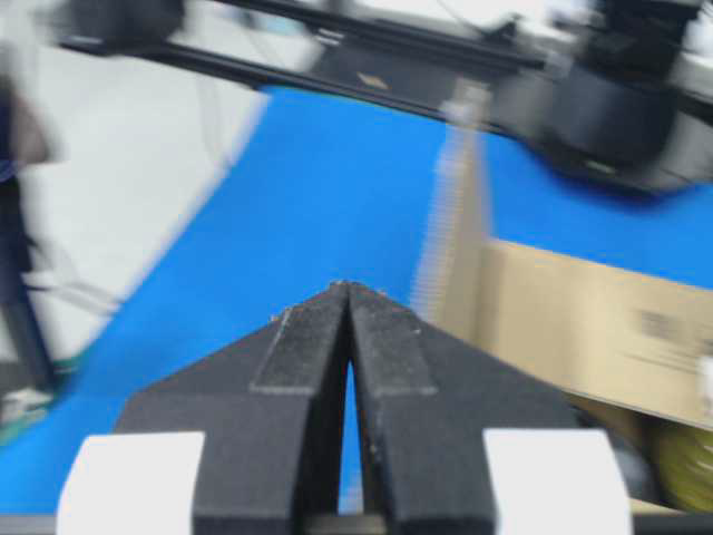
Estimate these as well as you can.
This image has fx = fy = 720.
Comparing pixel (221, 457) and pixel (339, 176), the smaller distance from the camera belongs to pixel (221, 457).
Comparing pixel (254, 262) and pixel (408, 358), the smaller distance from the camera belongs to pixel (408, 358).
Comparing pixel (491, 466) and pixel (182, 385), the smaller distance from the camera belongs to pixel (491, 466).
